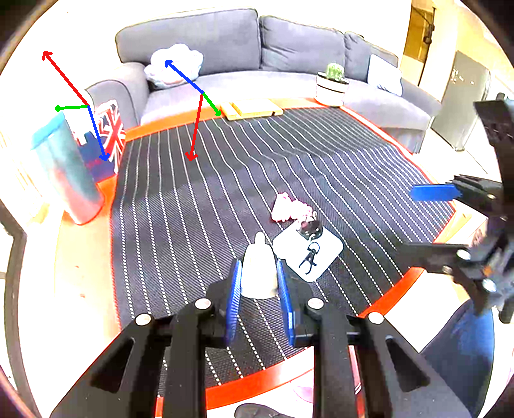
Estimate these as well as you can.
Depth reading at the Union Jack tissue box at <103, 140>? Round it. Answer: It's 22 cm away.
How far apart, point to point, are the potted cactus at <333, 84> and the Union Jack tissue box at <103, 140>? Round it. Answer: Roughly 55 cm.
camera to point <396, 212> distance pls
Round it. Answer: Somewhere near 25 cm.
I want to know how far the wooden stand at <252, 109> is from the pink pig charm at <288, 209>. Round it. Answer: It comes to 29 cm.
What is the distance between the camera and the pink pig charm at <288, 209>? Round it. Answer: The pink pig charm at <288, 209> sits about 22 cm away.
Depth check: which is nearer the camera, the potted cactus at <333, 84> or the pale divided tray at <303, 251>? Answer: Going with the pale divided tray.
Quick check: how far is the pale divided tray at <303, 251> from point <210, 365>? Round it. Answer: 13 cm or so.
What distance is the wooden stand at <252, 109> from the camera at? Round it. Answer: Depth: 39 cm.
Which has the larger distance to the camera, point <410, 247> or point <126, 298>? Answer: Point <126, 298> is further away.
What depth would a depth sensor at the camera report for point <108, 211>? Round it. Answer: The camera is 22 cm from point <108, 211>.
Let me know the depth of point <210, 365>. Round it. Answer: The depth is 13 cm.
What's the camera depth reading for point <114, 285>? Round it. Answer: The camera is 16 cm from point <114, 285>.
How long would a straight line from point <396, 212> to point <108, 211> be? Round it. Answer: Roughly 42 cm in a straight line.
